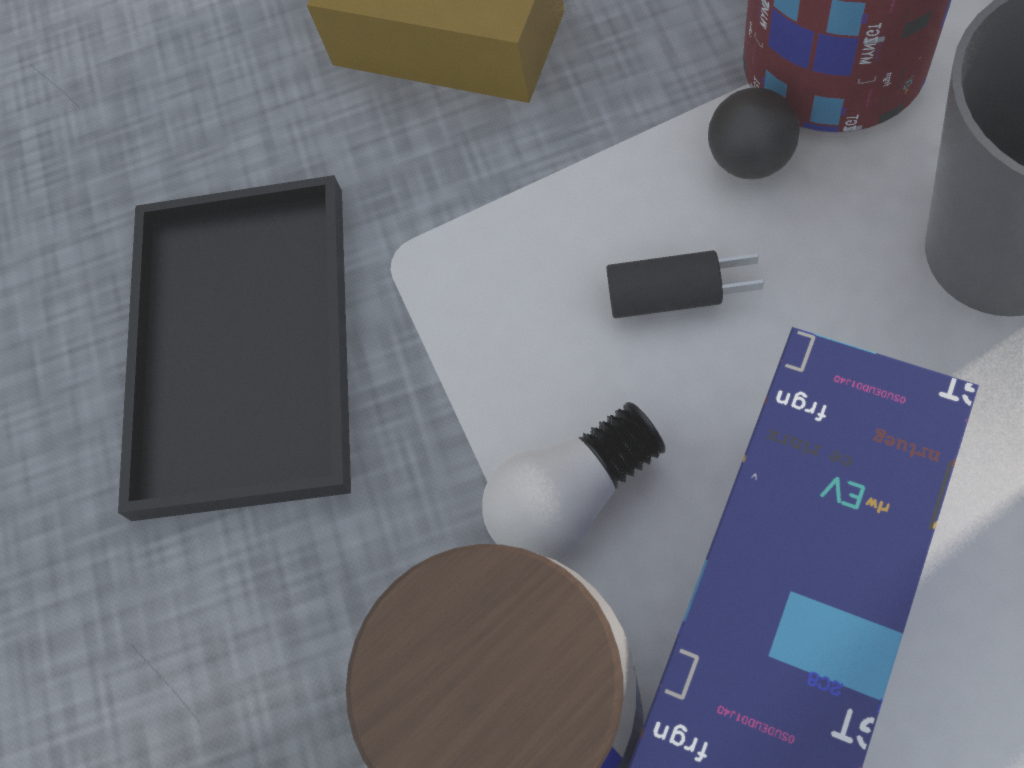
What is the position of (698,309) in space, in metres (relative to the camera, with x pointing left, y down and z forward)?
(-0.082, -0.033, 0.486)

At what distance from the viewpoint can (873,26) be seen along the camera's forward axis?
440 mm

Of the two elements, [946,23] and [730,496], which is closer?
[730,496]

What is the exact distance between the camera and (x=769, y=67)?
1.607 feet

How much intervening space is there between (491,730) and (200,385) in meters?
0.247

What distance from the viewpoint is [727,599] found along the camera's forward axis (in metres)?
0.336

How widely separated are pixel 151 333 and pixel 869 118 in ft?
1.120

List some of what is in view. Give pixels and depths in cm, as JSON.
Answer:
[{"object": "tray", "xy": [236, 352], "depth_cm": 50.5}, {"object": "ball", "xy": [753, 133], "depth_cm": 47.5}]

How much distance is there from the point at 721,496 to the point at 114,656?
10.21 inches

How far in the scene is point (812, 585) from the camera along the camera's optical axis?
13.15 inches

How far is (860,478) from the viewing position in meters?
0.345

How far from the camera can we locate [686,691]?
32.7cm

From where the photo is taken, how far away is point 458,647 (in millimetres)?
330

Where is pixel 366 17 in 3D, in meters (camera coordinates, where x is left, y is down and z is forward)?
(0.068, -0.172, 0.520)

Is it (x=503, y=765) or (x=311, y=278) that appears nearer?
(x=503, y=765)

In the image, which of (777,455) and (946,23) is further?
(946,23)

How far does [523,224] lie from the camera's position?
20.26 inches

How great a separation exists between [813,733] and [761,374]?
18.6cm
